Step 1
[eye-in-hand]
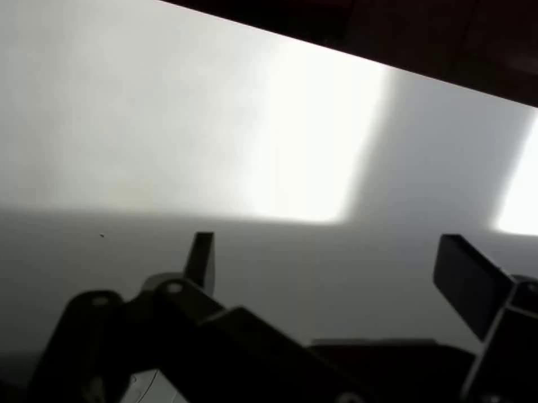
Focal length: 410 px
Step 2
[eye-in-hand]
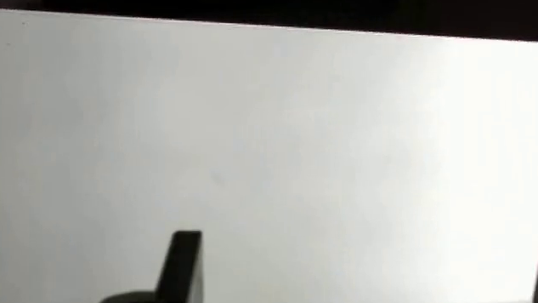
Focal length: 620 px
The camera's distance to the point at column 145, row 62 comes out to 0.424 m.
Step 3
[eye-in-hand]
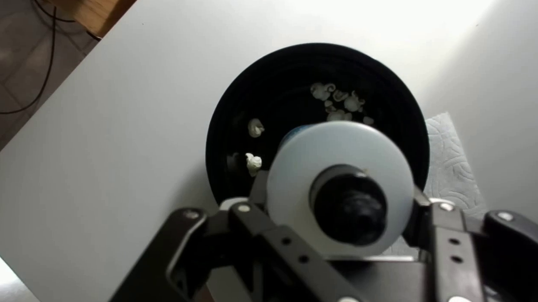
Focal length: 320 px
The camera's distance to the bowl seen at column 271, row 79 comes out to 0.276 m.
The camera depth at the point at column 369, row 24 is 0.297 m.
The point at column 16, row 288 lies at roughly 0.377 m from the camera.
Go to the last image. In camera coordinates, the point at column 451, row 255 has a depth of 0.088 m.
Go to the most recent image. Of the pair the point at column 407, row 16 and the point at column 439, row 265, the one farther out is the point at column 407, row 16.
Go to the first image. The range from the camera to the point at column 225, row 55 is 0.427 m.
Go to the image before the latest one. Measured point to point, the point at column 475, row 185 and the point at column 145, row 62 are 0.241 m apart.
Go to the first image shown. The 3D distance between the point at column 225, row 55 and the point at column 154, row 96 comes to 0.086 m.
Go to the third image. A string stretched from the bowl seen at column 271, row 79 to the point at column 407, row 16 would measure 0.141 m.
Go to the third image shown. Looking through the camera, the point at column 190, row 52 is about 0.319 m away.
